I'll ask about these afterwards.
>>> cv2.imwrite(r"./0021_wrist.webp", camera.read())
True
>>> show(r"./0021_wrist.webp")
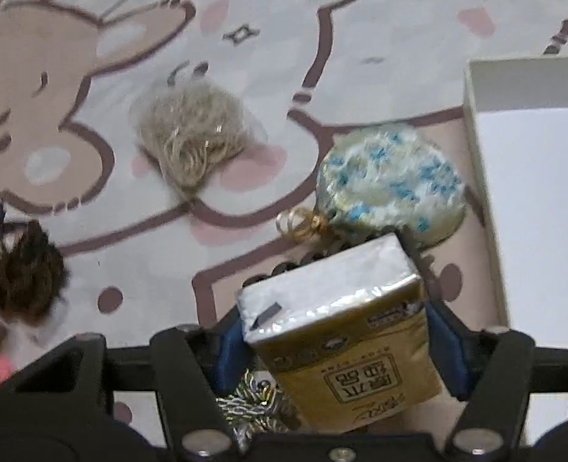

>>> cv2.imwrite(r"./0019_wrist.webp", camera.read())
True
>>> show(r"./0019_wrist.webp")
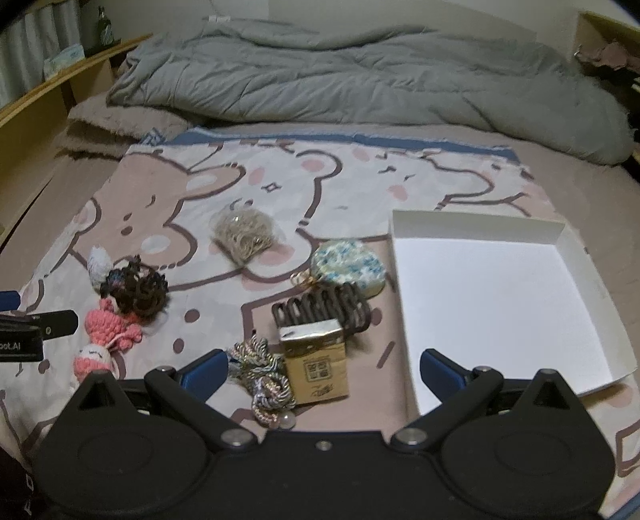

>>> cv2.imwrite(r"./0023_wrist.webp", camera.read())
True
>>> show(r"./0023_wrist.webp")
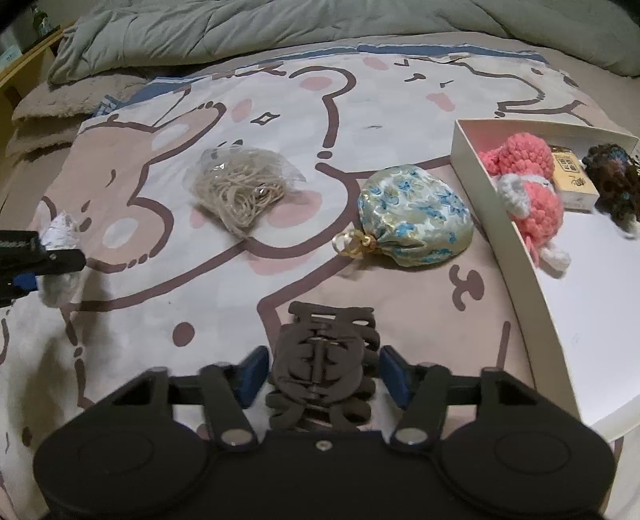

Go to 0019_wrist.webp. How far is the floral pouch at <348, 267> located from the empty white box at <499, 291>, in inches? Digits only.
8.1
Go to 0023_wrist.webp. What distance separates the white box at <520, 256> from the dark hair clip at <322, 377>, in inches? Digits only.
5.5
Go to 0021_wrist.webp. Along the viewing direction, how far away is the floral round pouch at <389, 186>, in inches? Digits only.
10.4
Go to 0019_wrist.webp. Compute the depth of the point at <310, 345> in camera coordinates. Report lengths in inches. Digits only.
9.7
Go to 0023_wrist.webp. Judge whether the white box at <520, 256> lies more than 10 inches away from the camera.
nope
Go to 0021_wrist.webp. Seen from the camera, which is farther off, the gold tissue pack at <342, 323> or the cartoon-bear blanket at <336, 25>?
cartoon-bear blanket
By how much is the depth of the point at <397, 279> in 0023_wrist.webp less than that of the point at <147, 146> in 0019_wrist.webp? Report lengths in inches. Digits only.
14.4
